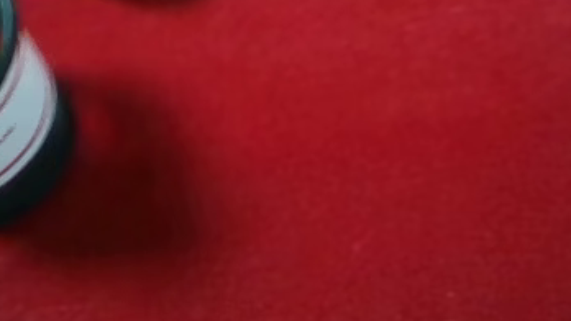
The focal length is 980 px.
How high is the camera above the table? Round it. 0.40 m
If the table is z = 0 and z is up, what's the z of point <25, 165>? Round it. 0.03 m
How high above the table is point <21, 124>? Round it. 0.05 m
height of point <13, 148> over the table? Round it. 0.05 m
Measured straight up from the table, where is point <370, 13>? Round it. 0.00 m
